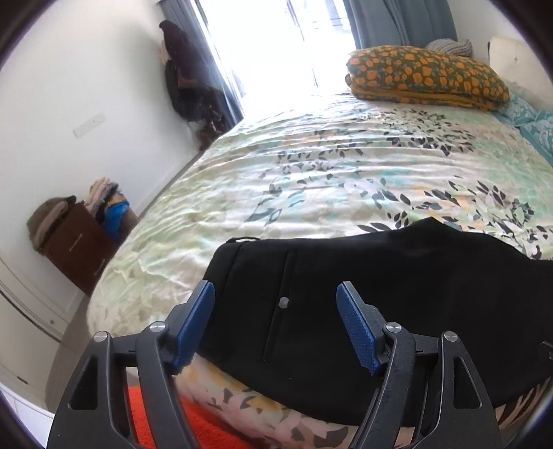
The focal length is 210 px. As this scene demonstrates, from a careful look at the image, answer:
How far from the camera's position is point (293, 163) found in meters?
0.51

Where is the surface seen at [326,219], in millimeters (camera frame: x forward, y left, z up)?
(330, -83, 14)

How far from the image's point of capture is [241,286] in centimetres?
22.4

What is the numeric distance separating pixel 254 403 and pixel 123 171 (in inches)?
80.10

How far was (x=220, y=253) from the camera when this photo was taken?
0.26 meters

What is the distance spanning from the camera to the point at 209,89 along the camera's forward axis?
193.5cm

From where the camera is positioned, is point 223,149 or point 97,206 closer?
point 223,149

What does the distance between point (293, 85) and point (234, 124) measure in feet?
3.32

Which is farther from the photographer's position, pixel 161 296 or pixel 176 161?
pixel 176 161

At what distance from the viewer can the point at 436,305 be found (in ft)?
0.53

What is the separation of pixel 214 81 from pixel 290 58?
1042 mm

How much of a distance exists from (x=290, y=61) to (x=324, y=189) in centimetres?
276.3

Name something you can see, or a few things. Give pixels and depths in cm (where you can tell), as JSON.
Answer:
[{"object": "bed", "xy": [311, 172], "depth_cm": 45.3}, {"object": "small button", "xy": [283, 302], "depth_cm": 20.2}, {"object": "pants", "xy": [366, 295]}]

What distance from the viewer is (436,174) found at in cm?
34.0

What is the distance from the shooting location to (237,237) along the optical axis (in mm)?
356

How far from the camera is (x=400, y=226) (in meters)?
0.28

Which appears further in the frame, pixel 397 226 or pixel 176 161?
pixel 176 161

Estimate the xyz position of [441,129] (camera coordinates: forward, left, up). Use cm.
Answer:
(50.7, -58.2, 34.5)
